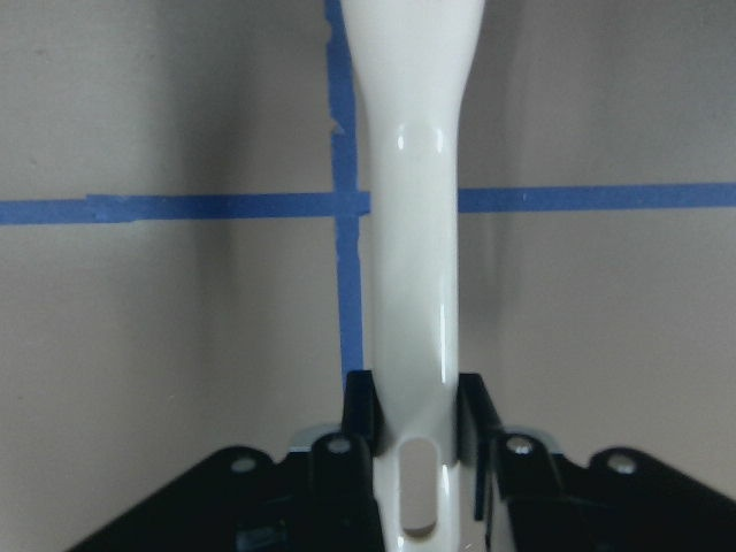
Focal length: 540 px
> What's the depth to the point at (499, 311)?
9.2 inches
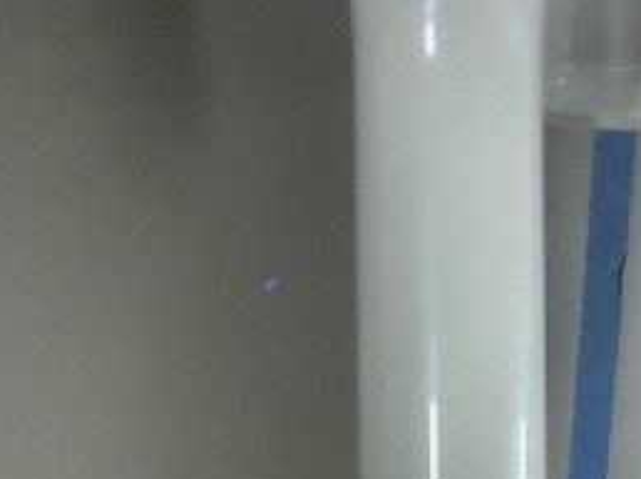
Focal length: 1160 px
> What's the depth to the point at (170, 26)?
8.9 inches
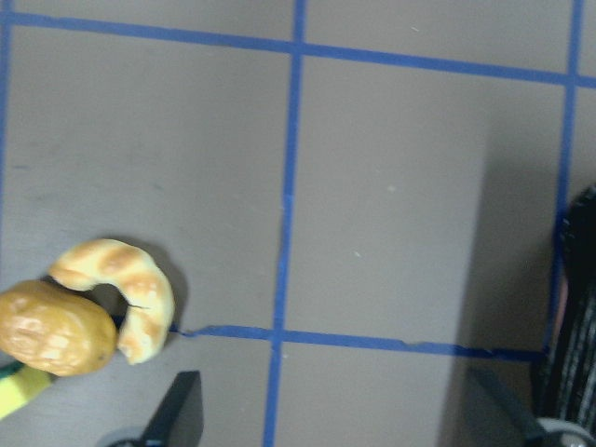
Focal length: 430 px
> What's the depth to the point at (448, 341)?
14.5 inches
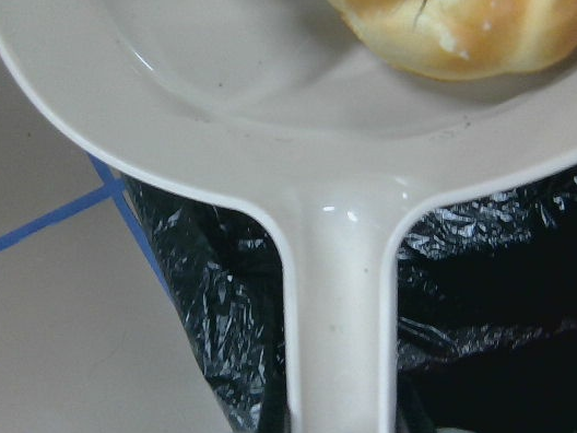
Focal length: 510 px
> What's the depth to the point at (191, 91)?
7.6 inches
